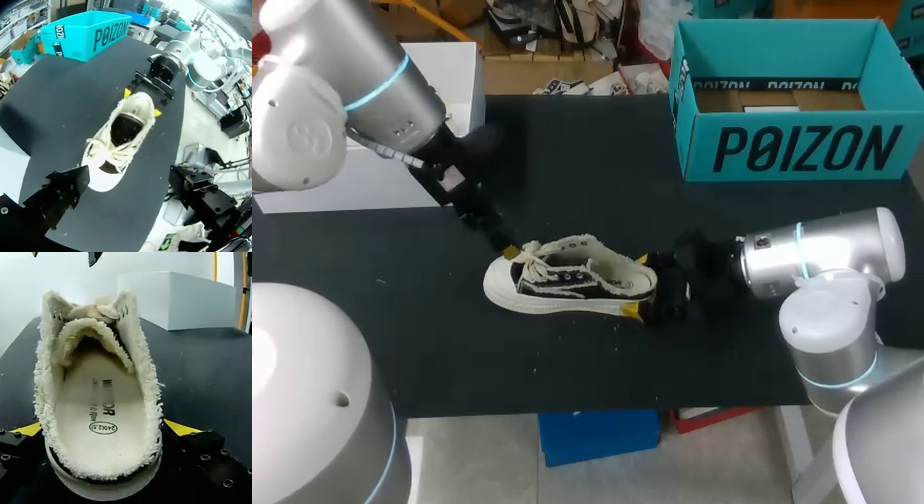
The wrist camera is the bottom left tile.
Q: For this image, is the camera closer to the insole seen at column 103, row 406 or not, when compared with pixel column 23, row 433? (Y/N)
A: N
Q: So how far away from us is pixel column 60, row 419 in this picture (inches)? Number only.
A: 3.7
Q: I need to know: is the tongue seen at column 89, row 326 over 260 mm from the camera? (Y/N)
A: N
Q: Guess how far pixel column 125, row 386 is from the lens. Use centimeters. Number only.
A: 12.8
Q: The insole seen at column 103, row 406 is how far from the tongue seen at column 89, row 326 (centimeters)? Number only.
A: 6.1
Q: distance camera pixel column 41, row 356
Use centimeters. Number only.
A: 9.3
